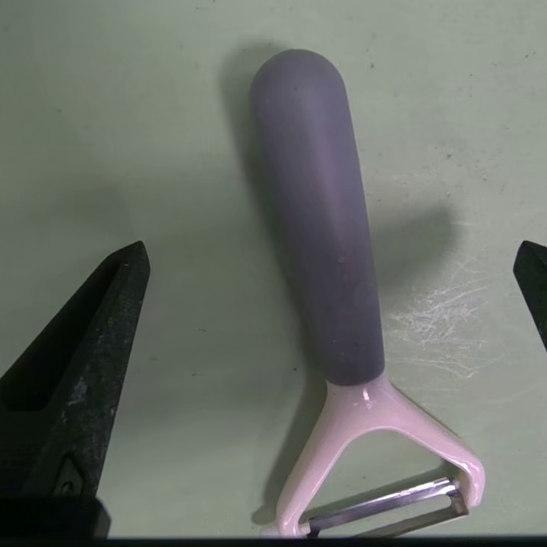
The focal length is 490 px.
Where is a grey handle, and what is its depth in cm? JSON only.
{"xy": [298, 93], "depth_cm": 11.0}
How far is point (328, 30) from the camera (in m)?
0.13
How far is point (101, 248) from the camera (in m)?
0.13
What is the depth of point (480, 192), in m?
0.14
